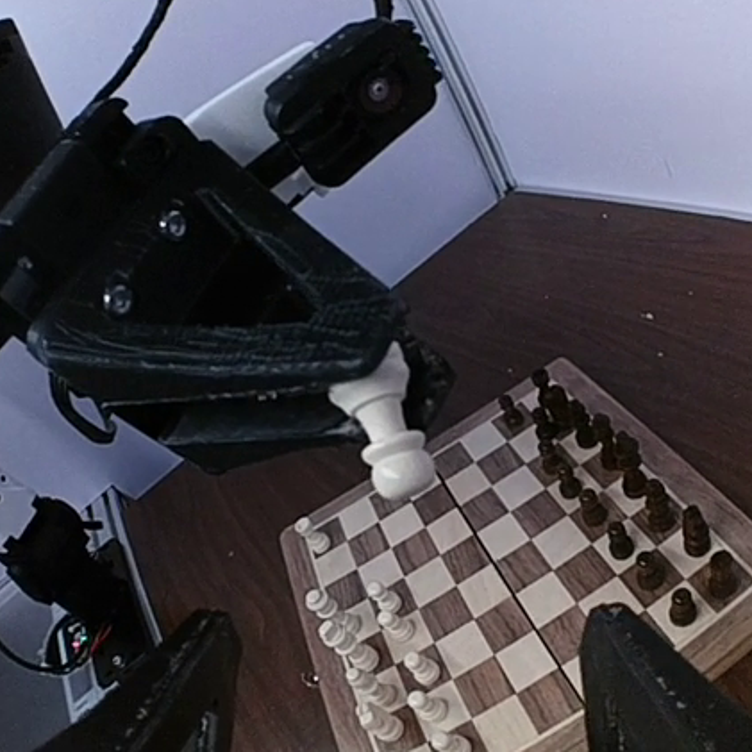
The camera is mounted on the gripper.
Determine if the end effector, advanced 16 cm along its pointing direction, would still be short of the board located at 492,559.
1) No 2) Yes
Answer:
2)
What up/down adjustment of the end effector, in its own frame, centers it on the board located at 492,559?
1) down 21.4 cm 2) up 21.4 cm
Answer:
1)
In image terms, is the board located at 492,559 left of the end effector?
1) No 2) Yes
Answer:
1)
